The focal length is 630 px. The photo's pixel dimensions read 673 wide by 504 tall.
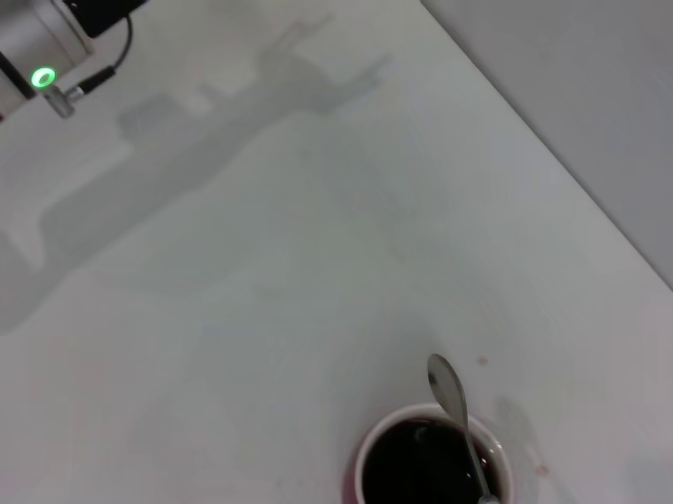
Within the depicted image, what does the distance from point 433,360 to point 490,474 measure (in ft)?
0.355

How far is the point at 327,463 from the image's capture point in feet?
1.317

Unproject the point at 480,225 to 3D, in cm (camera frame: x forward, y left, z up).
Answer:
(48.0, -10.3, 2.1)

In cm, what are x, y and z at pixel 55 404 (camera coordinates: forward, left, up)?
(41.9, 18.8, -9.9)

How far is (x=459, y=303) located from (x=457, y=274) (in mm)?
23

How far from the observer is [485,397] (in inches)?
16.56

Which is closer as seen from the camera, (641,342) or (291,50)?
(641,342)

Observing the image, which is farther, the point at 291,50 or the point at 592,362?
the point at 291,50

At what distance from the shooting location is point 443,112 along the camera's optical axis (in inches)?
20.87

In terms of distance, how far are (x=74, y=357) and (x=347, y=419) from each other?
0.621 feet

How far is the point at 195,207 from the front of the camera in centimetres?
48.8

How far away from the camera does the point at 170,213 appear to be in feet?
1.593

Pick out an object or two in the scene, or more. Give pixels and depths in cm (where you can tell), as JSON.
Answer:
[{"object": "spoon", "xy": [460, 410]}, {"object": "cup", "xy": [431, 462], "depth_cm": 36.7}]

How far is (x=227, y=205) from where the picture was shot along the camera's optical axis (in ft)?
1.603

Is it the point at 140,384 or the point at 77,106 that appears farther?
the point at 77,106

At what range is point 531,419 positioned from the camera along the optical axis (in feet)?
1.359

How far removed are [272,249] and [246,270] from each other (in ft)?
0.082

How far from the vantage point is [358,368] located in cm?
42.9
